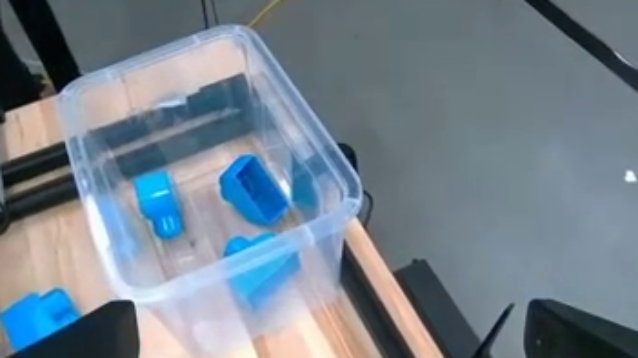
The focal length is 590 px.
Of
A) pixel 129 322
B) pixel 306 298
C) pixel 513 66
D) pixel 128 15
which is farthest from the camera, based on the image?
pixel 128 15

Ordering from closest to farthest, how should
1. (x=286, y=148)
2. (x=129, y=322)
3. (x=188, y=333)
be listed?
(x=129, y=322)
(x=188, y=333)
(x=286, y=148)

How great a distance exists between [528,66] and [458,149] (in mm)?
457

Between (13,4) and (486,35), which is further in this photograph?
(486,35)

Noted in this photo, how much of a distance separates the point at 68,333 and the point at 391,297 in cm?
44.8

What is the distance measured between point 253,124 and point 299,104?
17.6 centimetres

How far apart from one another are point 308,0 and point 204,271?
6.877 feet

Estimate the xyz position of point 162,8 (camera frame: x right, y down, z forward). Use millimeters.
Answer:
(-618, -668, 2335)

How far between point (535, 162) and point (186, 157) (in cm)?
134.7

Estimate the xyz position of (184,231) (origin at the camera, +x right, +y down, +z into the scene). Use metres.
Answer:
(-0.137, 0.054, 0.591)

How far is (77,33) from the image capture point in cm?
226.2

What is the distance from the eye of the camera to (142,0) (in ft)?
7.82

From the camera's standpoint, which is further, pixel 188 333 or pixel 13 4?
pixel 13 4

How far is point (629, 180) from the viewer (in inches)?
66.49

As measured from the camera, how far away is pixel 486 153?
1780mm

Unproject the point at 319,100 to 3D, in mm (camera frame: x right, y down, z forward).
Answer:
(-5, -252, 1962)

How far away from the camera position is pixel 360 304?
519 mm

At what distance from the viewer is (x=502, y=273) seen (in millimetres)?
1510

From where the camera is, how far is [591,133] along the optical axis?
5.954 feet

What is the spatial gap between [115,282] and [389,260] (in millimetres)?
1215

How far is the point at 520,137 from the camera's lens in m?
1.82

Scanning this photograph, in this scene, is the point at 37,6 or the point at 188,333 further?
the point at 37,6

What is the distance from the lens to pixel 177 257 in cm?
57.1
